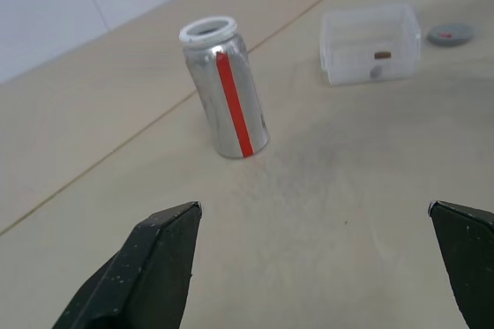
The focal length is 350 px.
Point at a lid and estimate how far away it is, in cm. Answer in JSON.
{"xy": [208, 31], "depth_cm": 26.7}
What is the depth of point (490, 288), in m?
0.075
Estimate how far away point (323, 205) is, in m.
0.260
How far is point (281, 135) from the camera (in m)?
0.333
